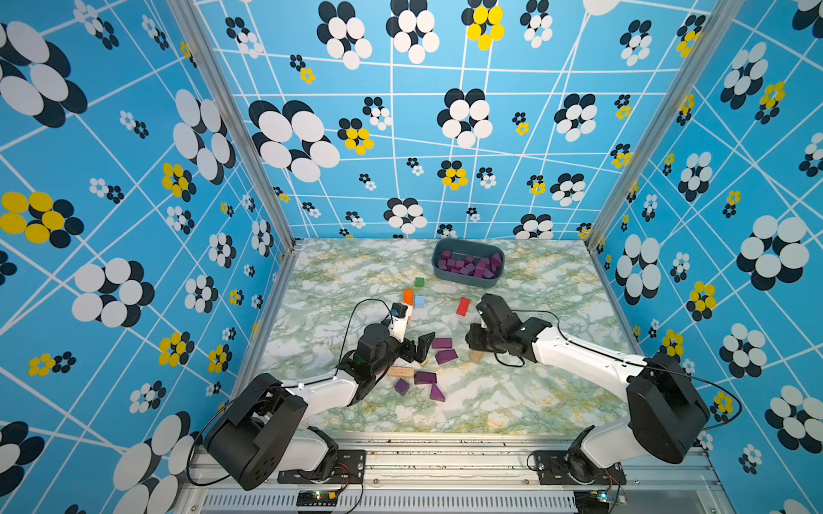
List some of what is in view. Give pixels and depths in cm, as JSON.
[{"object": "purple triangle block", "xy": [436, 394], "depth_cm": 84.5}, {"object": "natural wood brick", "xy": [400, 372], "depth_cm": 89.2}, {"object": "teal storage bin", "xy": [467, 263], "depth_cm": 112.9}, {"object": "purple cube", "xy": [402, 387], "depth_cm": 86.3}]
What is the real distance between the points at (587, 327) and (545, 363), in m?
0.491
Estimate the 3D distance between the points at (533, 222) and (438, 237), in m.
0.368
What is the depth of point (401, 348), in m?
0.772
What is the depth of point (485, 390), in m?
0.871
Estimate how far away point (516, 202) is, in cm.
113.6
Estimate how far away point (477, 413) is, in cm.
83.5
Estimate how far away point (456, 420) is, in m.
0.824
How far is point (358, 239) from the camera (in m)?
1.252
